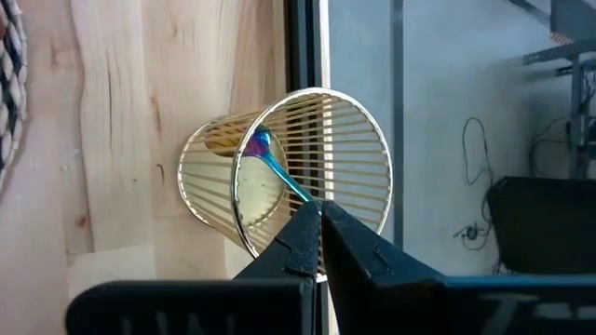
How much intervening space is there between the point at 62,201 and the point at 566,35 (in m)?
3.056

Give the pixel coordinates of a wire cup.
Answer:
(261, 191)

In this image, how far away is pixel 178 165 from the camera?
0.182 m

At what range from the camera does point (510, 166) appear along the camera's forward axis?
6.097 ft

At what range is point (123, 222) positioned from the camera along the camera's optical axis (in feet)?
0.565

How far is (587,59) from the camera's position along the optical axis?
1838mm

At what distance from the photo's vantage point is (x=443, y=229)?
1.554 meters

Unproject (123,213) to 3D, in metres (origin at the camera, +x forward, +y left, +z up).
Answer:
(0.172, 0.098, -0.027)

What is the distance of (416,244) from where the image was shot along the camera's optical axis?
57.09 inches

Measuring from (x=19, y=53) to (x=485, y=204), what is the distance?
2.055 meters

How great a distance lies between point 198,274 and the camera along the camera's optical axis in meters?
0.196

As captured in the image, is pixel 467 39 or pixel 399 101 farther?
pixel 467 39

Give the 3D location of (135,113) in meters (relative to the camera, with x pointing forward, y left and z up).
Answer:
(0.173, 0.092, 0.032)

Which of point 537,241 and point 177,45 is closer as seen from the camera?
point 177,45

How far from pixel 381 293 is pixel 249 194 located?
160 millimetres

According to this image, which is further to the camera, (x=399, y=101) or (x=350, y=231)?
(x=399, y=101)

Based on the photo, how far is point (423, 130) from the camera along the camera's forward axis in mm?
1453

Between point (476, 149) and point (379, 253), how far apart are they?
75.26 inches

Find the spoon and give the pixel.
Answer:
(270, 160)
